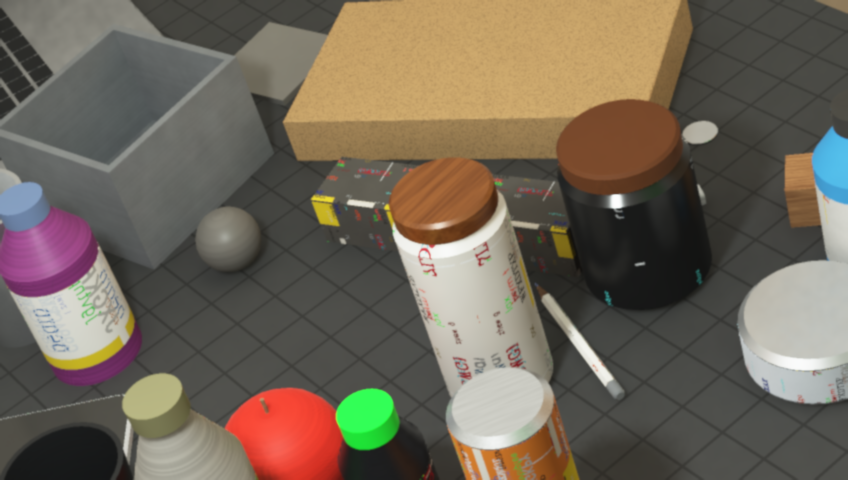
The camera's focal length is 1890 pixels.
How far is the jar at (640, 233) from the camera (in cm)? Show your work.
Real size ~ 12.3 cm
Edges: (608, 102), (659, 306)
Size in the image = sqrt((659 - 608)**2 + (306 - 102)**2) = 210 px
Depth = focal length * real size / size in the image = 1890 * 12.3 / 210 = 110.7 cm
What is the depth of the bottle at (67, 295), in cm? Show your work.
Real size ~ 13.9 cm
Edges: (13, 186), (109, 378)
Size in the image = sqrt((109 - 13)**2 + (378 - 186)**2) = 215 px
Depth = focal length * real size / size in the image = 1890 * 13.9 / 215 = 122.2 cm
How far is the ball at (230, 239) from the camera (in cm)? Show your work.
Real size ~ 4.2 cm
Edges: (195, 239), (260, 239)
Size in the image = 260 - 195 = 65 px
Depth = focal length * real size / size in the image = 1890 * 4.2 / 65 = 122.1 cm
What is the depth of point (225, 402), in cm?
115.1
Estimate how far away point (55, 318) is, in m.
1.16
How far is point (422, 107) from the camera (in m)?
1.26
